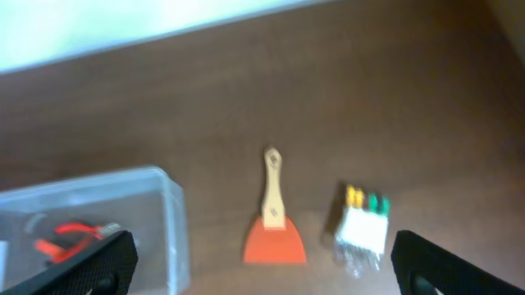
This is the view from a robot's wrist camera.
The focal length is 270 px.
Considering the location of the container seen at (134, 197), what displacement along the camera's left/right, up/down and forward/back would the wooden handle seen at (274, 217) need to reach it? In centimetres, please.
24 cm left, then 2 cm up, then 4 cm forward

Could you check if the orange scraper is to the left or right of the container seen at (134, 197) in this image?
right

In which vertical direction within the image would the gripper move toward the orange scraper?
down

